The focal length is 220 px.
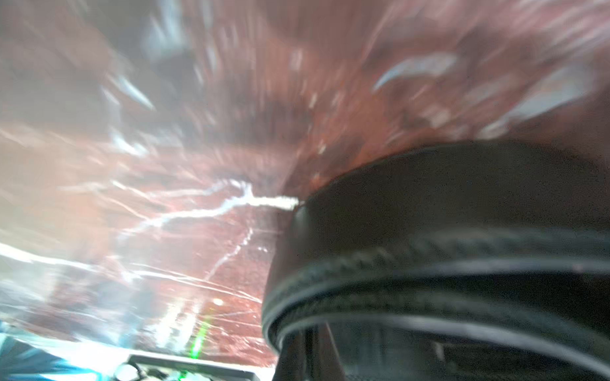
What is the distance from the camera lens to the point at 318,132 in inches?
2.67

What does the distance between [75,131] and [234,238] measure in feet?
0.23

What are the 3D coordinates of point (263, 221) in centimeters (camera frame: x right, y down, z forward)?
(-1.8, 1.3, 10.0)

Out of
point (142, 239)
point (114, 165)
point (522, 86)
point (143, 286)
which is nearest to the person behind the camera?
point (522, 86)

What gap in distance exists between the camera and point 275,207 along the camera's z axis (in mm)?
93

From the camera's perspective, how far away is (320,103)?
0.203ft

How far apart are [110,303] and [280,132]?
0.838 ft

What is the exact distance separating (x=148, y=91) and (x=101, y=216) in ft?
0.28

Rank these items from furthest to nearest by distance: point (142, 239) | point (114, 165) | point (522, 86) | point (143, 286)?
1. point (143, 286)
2. point (142, 239)
3. point (114, 165)
4. point (522, 86)

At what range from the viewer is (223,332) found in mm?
223

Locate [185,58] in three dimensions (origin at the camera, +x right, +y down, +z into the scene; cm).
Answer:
(-3.2, -3.3, 5.9)

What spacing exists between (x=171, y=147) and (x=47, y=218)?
107 mm

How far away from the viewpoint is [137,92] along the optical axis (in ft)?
0.22

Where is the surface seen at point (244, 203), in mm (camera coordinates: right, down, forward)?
(-25, 5, 94)

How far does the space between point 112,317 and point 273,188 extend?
28.1 centimetres

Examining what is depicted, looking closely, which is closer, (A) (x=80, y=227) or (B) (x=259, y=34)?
(B) (x=259, y=34)

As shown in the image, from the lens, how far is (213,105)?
0.219ft

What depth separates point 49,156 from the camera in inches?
3.57

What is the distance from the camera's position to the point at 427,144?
66 millimetres

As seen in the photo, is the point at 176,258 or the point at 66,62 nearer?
the point at 66,62

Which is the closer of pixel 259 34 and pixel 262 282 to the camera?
pixel 259 34

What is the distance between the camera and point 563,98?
0.05 m

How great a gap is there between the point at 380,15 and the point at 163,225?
12.1cm
